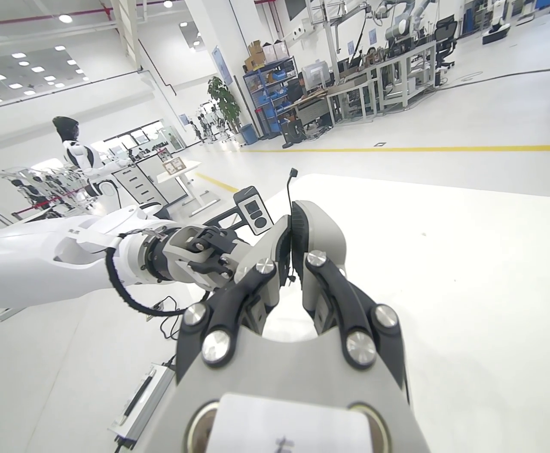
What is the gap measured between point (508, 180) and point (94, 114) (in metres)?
7.745

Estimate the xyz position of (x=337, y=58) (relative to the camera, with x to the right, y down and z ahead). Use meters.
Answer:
(1.031, -3.406, 4.246)

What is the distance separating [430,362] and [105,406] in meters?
1.594

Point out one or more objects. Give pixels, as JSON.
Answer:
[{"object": "zip tie", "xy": [293, 173]}]

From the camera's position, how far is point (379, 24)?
11.098ft

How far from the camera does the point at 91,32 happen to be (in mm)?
4671

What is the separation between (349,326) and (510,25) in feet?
24.264

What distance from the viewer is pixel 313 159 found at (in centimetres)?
294.7

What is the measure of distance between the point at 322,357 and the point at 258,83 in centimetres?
515.7

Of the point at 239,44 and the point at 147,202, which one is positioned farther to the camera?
the point at 239,44

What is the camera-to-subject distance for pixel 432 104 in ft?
9.981

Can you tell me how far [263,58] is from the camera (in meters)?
4.030

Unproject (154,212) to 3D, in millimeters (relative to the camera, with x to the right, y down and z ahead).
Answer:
(-1798, 4, 2506)

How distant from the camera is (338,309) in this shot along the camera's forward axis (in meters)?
0.069

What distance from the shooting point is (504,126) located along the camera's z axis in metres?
1.870

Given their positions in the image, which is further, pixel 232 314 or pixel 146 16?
pixel 146 16

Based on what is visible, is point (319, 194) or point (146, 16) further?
point (146, 16)

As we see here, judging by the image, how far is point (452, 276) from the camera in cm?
29.6
